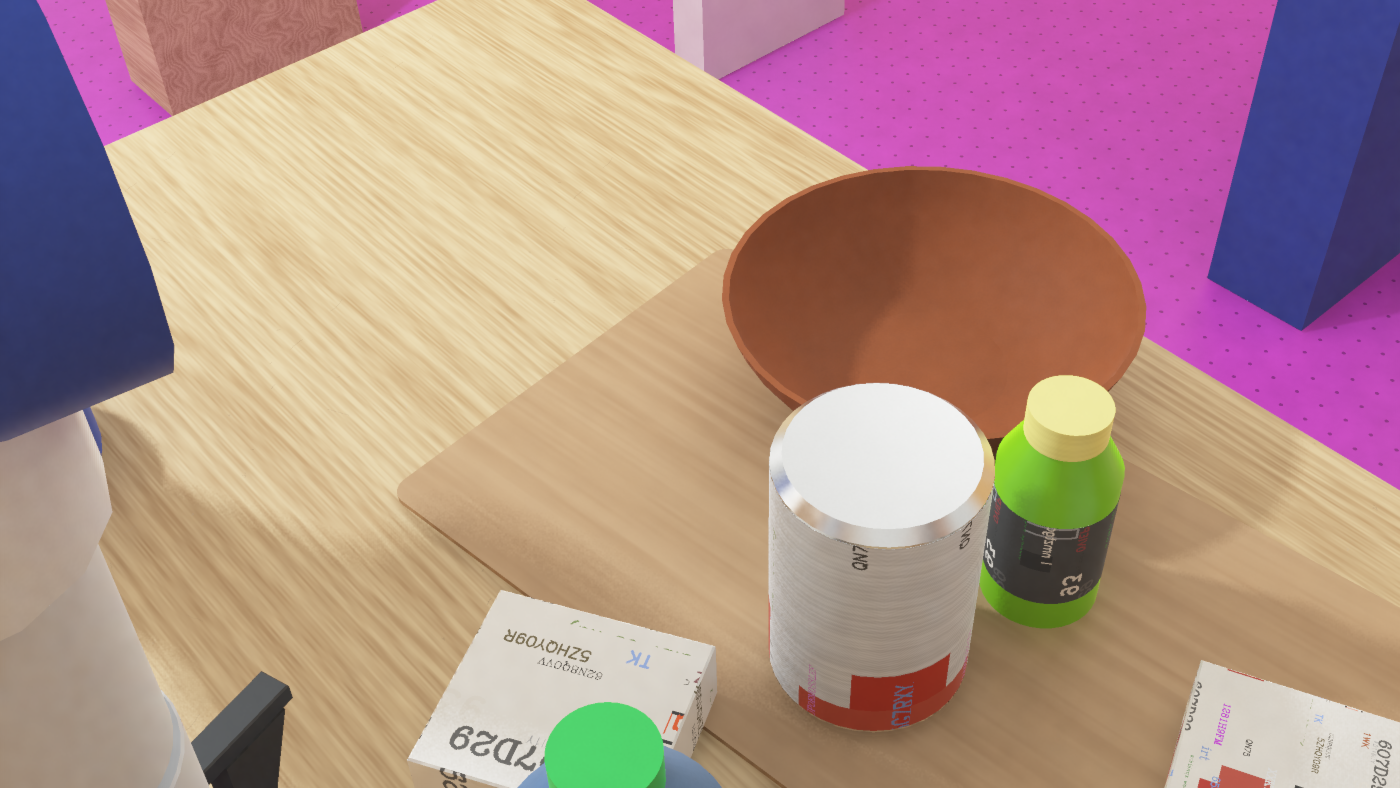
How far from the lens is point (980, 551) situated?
0.53m

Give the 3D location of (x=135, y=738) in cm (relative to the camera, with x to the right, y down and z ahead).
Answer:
(-11.6, 7.1, 32.4)

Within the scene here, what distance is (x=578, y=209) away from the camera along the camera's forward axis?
802 mm

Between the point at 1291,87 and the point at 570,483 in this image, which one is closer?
the point at 570,483

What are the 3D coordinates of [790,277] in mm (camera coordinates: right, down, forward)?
(41, -53, 719)

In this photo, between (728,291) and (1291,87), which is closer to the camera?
(728,291)

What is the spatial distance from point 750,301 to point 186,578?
26.2 centimetres

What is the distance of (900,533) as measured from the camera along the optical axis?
0.50 meters

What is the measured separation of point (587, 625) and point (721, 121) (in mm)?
367

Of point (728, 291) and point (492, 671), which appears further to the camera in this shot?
point (728, 291)

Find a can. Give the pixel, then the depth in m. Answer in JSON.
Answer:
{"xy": [875, 553], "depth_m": 0.498}

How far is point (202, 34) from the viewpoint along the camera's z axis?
2480 millimetres

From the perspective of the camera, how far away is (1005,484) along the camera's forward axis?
1.858 ft

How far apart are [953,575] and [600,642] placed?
132mm

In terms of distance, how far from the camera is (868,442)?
1.716 ft

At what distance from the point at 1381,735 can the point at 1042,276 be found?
26.0cm

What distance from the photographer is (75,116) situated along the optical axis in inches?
8.82

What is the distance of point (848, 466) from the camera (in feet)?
1.69
